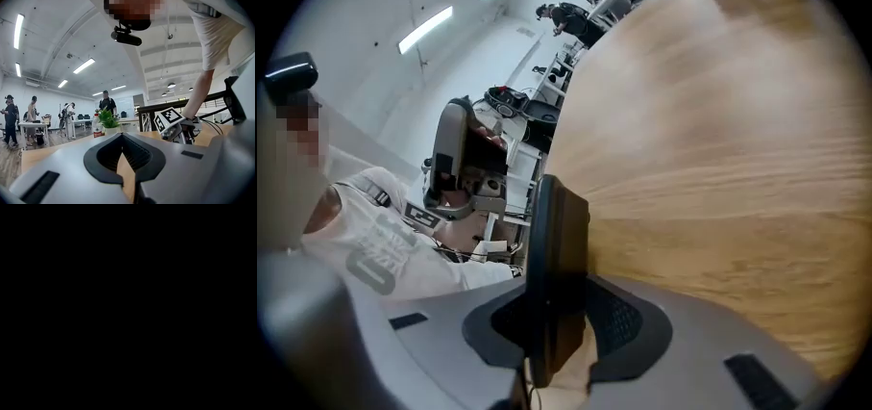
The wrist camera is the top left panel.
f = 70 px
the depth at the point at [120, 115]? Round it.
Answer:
about 608 cm
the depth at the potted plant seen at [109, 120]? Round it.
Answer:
about 54 cm
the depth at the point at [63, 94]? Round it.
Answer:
about 402 cm
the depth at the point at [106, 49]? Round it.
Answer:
about 243 cm
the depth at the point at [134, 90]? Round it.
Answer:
about 604 cm
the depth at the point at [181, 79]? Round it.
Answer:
about 558 cm
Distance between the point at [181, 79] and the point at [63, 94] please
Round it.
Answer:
about 1074 cm
